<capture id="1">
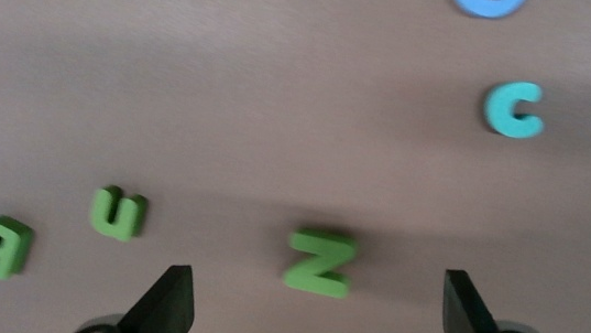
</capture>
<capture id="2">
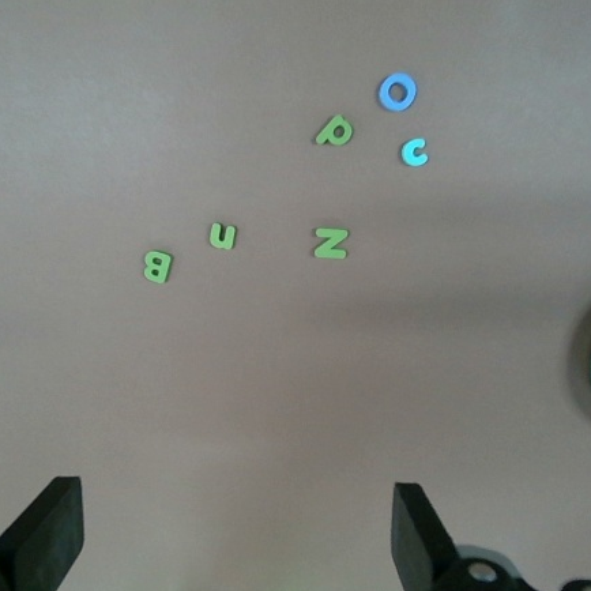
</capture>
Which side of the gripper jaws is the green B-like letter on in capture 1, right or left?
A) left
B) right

A

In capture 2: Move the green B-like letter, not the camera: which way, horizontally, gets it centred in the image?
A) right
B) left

A

